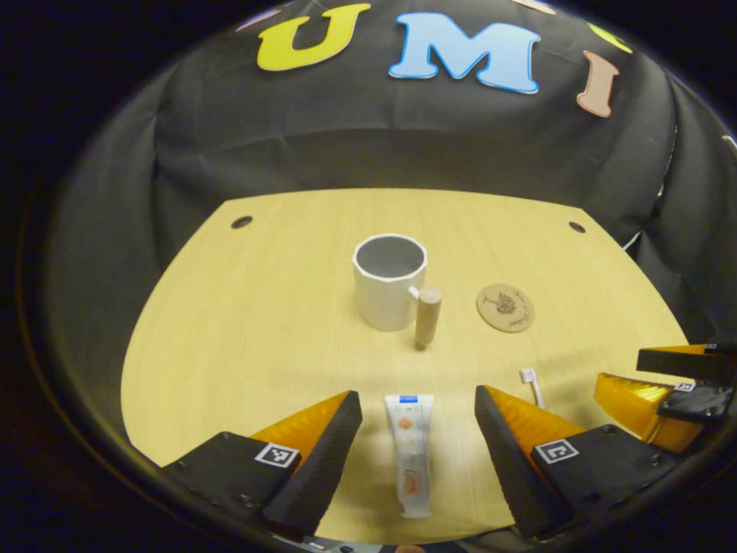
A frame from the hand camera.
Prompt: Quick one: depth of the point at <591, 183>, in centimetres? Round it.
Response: About 47 cm from the camera.

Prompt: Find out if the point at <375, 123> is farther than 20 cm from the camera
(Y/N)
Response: Y

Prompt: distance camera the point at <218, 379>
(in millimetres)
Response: It's 204 mm away.

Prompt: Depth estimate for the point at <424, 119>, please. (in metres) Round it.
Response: I'd say 0.45 m.

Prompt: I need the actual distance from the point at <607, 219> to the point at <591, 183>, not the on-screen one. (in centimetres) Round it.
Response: My estimate is 16 cm.

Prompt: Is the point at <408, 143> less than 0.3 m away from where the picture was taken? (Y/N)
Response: N

